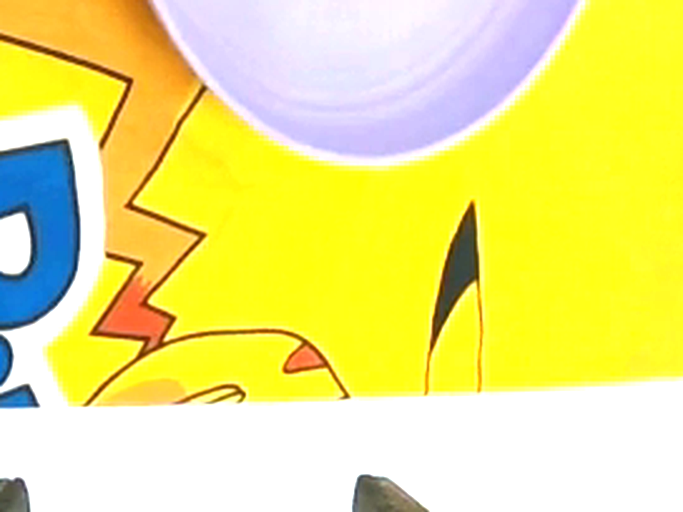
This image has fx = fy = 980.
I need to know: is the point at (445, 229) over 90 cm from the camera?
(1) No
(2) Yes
(1) No
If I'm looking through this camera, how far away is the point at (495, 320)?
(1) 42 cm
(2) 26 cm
(1) 42 cm
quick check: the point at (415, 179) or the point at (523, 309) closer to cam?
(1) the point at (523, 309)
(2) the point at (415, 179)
(2) the point at (415, 179)
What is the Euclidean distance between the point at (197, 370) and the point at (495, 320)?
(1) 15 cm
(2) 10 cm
(1) 15 cm
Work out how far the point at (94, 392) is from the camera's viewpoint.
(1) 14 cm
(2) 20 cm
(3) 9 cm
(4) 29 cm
(4) 29 cm
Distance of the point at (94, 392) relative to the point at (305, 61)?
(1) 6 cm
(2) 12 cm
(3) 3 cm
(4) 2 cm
(2) 12 cm
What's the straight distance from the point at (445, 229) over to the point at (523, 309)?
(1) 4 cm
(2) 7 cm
(2) 7 cm
